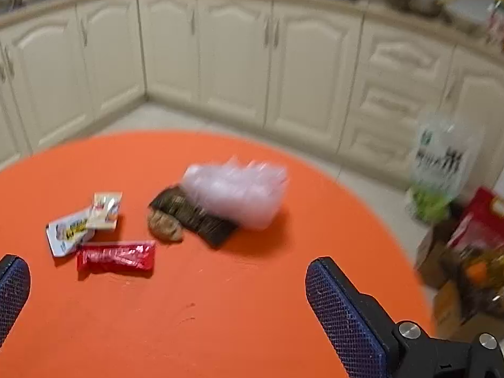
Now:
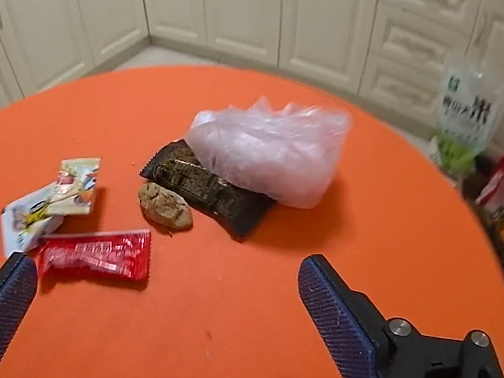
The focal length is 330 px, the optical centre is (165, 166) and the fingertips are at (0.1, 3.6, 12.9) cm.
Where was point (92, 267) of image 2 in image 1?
[117, 262]
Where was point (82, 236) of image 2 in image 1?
[108, 244]
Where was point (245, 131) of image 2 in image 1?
[220, 178]
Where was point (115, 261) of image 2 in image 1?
[132, 258]
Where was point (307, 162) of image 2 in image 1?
[258, 199]
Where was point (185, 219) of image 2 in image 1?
[178, 234]
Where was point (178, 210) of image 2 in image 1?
[174, 229]
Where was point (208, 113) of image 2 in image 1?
[196, 165]
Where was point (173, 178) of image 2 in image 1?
[171, 208]
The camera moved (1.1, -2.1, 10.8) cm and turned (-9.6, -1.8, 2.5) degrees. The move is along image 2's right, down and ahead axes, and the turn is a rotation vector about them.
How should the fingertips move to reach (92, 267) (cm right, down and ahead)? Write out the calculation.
Same point in image 1: (117, 262)
Lens distortion: small
Without the rotation = (117, 262) rotated by (9.6, 1.8, -2.5) degrees = (132, 206)
Disparity in y = 206 − 267 = -61 px
Pixels from centre = 206 − 166 = 40 px
Depth = (focal length × move down − pixels from centre × move ahead) ÷ disparity = (330 × (-2.1) − 40 × 10.8) ÷ (-61) = (-693 − 432) ÷ (-61) = -1125 ÷ (-61) = 18.4 cm
Right of the camera ≈ -4.2 cm
Down from the camera ≈ 5.9 cm
Offset = (right, down, depth) − fingertips = (-4.2, 5.9, 18.4) − (0.1, 3.6, 12.9) = (-4.3, 2.3, 5.5) cm
Between the fingers? no
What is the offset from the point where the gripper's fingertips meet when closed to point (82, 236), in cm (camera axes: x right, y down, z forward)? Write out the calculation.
Same point in image 1: (108, 244)
Lens distortion: small
Without the rotation = (108, 244) rotated by (9.6, 1.8, -2.5) degrees = (122, 189)
Disparity in y = 189 − 236 = -47 px
Pixels from centre = 189 − 166 = 23 px
Depth = (focal length × move down − pixels from centre × move ahead) ÷ disparity = (330 × (-2.1) − 23 × 10.8) ÷ (-47) = (-693 − 248.4) ÷ (-47) = -941.4 ÷ (-47) = 20.0 cm
Right of the camera ≈ -5.2 cm
Down from the camera ≈ 4.4 cm
Offset = (right, down, depth) − fingertips = (-5.2, 4.4, 20.0) − (0.1, 3.6, 12.9) = (-5.3, 0.8, 7.1) cm
Between the fingers? no
